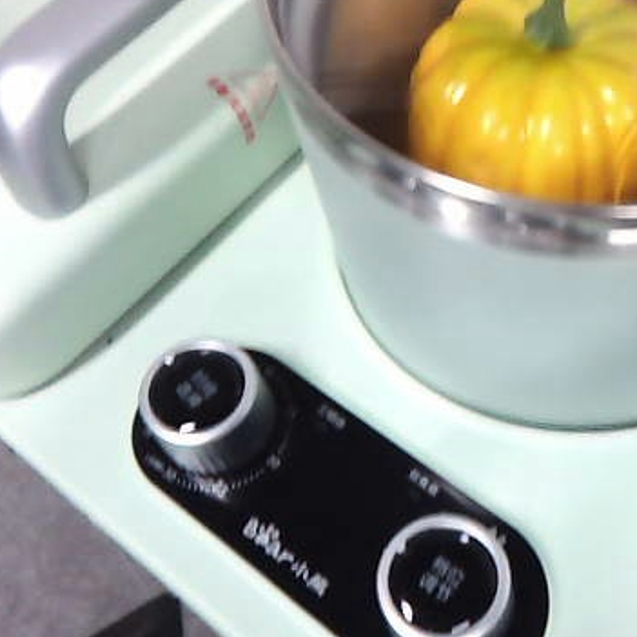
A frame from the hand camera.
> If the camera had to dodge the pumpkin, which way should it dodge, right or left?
Left.
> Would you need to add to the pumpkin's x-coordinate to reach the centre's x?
No.
